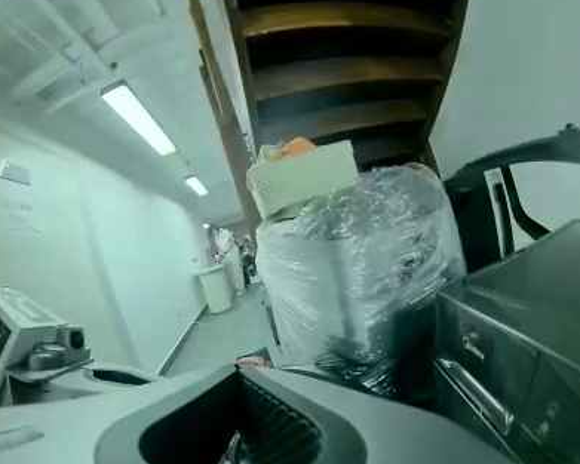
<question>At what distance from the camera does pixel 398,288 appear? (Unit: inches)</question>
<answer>19.0 inches.</answer>
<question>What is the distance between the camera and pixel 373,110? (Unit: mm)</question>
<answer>1258 millimeters.</answer>
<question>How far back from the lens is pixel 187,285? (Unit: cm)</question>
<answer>321.6 centimeters.</answer>
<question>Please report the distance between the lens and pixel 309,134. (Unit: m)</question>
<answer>1.175 meters.</answer>
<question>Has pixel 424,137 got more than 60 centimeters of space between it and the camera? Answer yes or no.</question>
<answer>Yes.</answer>
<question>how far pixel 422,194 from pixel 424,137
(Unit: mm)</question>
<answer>1250 millimeters.</answer>
